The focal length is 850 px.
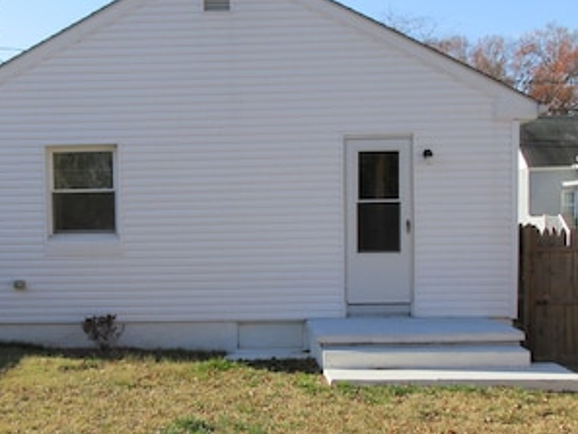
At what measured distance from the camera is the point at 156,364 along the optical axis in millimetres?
9364

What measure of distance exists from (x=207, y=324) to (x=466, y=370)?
3.29m

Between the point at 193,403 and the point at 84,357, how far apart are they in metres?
2.89

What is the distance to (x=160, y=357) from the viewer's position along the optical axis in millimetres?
9996

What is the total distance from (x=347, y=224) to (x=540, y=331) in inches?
104

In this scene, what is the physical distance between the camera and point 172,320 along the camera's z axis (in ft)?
34.9

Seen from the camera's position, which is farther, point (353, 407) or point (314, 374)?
point (314, 374)

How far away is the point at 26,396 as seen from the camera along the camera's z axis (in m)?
7.58

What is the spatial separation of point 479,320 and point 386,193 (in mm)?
1900

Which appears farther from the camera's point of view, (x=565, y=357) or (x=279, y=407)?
(x=565, y=357)

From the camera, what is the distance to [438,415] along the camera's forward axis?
7.23m

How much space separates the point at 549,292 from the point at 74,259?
5847 mm

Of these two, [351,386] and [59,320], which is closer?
[351,386]

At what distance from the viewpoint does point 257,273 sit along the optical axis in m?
10.7

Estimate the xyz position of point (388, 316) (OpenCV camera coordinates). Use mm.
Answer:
(1216, 1251, 10826)

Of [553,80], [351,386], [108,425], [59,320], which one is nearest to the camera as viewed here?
[108,425]

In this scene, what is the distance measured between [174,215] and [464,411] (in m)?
4.67

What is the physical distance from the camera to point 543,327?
10.7 m

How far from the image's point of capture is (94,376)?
8613 millimetres

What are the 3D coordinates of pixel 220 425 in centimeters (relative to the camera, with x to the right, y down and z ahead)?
(-54, 166, 668)

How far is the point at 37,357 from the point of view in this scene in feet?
31.7

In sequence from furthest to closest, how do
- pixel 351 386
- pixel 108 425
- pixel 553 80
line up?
1. pixel 553 80
2. pixel 351 386
3. pixel 108 425

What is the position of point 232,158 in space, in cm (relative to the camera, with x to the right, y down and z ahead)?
(-72, -72, 1067)
